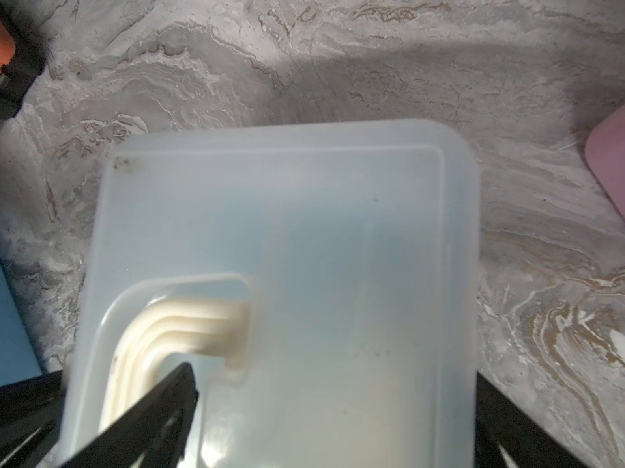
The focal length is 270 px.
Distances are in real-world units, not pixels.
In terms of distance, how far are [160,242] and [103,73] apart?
0.306m

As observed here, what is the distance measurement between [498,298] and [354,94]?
0.170m

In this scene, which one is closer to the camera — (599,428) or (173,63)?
(599,428)

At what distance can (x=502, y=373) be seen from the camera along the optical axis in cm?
16.0

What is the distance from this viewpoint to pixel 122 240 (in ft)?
0.395

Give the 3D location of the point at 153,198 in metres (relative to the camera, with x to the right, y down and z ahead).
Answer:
(-0.067, -0.014, 0.118)

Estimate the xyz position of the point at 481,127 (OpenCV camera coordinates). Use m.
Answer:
(0.116, -0.069, 0.174)

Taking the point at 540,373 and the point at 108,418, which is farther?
the point at 540,373

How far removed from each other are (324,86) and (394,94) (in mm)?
57

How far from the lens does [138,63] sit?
28.6cm

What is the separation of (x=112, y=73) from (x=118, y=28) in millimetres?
46

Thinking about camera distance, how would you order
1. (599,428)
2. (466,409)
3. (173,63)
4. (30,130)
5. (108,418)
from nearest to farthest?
(466,409), (108,418), (599,428), (173,63), (30,130)

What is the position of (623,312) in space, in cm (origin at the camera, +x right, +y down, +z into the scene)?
(18.2, 4.3, 14.4)

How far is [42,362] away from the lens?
0.287 m

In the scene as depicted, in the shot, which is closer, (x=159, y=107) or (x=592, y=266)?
(x=592, y=266)

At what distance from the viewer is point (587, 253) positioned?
0.496ft

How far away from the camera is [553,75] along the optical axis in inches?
6.43

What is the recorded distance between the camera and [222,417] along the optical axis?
0.109 meters

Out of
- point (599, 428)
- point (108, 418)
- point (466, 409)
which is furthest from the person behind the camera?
point (599, 428)

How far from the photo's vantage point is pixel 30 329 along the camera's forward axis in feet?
0.978

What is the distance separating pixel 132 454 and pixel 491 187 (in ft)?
0.681

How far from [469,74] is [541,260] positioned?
4.99 inches

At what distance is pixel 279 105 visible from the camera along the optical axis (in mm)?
226
